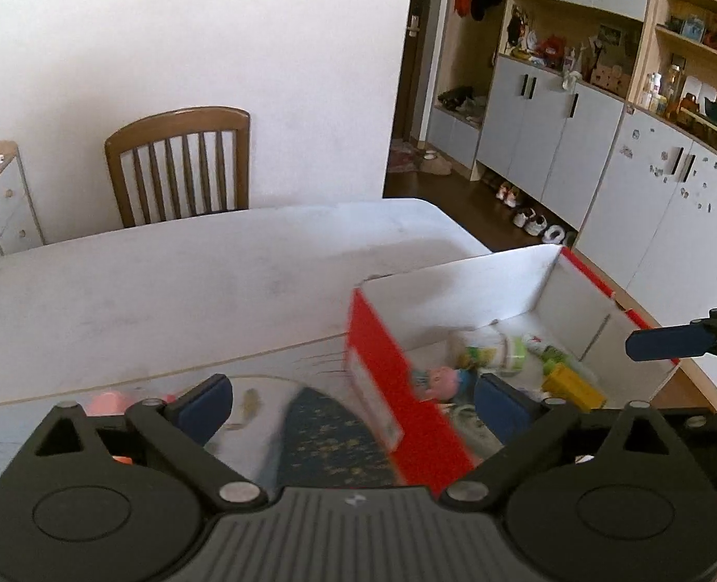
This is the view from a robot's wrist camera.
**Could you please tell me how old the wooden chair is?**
I can't tell from a photo.

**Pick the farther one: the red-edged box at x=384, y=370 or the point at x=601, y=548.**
the red-edged box at x=384, y=370

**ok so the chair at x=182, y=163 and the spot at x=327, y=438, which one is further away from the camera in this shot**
the chair

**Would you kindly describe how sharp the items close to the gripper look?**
Somewhat blurry.

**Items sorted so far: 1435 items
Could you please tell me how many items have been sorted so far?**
So far, 1435 items have been sorted.

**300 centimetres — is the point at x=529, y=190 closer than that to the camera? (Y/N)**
Y

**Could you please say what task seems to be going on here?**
The gripper seems to be handling or sorting small items at a table, though the exact task isn't clear.

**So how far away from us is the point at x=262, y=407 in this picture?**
34.3 centimetres

